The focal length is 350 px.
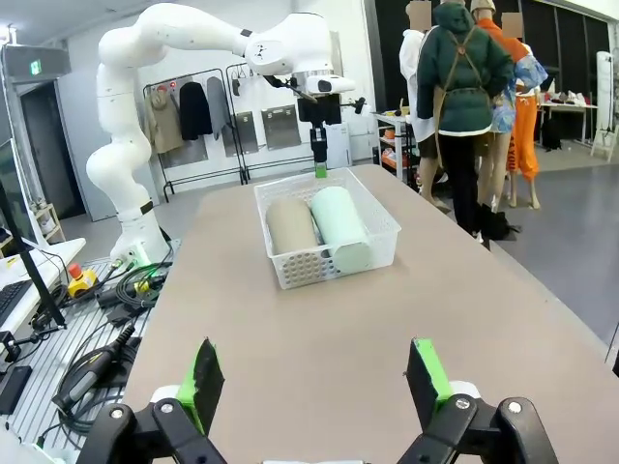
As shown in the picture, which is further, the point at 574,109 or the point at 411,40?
the point at 574,109

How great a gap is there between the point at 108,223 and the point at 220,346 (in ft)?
12.614

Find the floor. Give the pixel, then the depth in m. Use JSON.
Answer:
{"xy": [551, 232], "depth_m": 2.232}

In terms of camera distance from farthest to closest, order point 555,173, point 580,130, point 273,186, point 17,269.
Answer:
point 580,130 > point 555,173 > point 17,269 > point 273,186

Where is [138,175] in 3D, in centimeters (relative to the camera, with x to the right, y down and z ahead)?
(-196.8, -78.9, 361.2)

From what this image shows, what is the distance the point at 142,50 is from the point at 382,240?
2.308 ft

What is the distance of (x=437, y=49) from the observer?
161.9 cm

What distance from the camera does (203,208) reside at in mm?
985

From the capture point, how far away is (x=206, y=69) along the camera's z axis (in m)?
3.490

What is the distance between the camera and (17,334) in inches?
27.44

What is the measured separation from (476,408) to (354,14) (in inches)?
173.07

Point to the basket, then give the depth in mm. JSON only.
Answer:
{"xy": [330, 266], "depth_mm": 546}

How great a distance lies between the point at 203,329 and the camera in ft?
1.610

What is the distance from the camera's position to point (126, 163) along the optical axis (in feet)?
2.724

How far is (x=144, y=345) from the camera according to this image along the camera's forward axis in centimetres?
46.8

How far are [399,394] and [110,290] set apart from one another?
80.0 cm

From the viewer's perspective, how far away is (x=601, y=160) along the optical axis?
3.626 metres

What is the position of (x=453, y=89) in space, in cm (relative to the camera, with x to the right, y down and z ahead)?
(78.3, -86.1, 170.8)
